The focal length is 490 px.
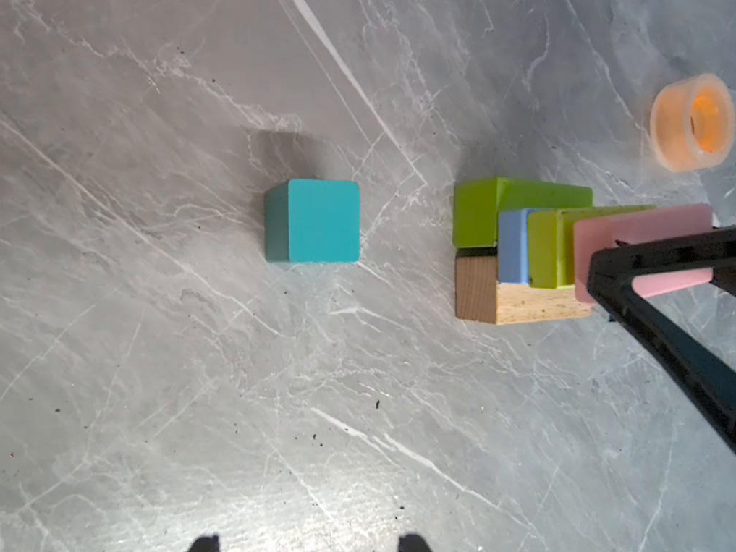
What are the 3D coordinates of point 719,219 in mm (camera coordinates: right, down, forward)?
(231, -35, 359)

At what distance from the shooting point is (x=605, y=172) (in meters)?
0.306

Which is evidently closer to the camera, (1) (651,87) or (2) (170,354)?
(2) (170,354)

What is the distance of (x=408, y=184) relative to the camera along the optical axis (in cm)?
24.0

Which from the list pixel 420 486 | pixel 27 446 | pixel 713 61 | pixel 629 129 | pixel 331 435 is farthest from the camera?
pixel 713 61

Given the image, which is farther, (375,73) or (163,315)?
(375,73)

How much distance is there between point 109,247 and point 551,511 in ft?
0.883

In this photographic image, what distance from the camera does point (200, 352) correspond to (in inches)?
7.60

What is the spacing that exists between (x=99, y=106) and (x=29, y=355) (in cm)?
9.0

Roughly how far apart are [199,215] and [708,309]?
339mm

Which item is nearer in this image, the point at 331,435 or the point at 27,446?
the point at 27,446

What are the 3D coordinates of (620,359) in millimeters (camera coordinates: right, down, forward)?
(149, 48, 315)

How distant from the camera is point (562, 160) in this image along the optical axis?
289mm

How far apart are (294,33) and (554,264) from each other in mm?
141

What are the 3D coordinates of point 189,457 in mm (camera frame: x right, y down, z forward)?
(-74, 70, 191)

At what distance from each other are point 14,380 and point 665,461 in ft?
1.216

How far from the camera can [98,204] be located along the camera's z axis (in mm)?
174

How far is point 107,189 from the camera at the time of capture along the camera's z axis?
17.5cm

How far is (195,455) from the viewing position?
192mm

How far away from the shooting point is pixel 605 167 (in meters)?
0.305

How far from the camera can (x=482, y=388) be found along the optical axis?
264 millimetres

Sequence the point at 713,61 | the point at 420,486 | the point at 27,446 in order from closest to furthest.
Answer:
the point at 27,446, the point at 420,486, the point at 713,61

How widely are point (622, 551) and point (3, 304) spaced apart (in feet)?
1.182
